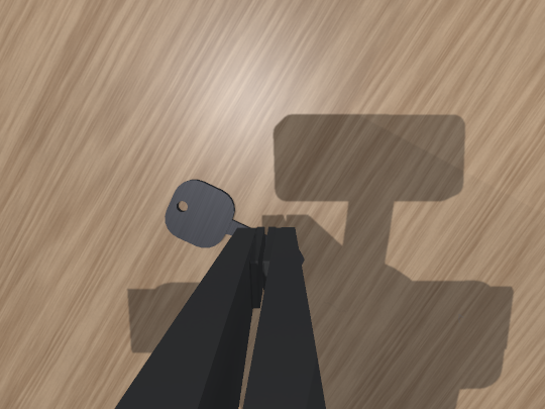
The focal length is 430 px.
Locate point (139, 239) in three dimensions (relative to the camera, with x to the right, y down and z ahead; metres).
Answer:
(-0.049, 0.013, 0.163)

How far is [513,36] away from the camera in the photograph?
0.468ft

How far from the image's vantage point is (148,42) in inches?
5.92

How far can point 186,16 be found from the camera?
0.148 m

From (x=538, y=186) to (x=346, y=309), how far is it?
8.4 cm

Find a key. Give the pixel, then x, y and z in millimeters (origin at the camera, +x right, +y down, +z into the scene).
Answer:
(202, 214), at (-25, 4, 157)

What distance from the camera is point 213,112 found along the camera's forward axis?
0.153 meters

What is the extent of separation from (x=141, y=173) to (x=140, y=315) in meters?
0.055

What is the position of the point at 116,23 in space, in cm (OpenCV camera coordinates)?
(-5.3, -6.1, 15.0)

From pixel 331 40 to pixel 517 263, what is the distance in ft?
0.350

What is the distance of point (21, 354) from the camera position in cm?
17.4

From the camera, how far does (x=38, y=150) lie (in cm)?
15.9

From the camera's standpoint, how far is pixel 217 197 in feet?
0.511

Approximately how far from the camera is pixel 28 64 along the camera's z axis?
0.506ft

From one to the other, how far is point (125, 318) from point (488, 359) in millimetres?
142
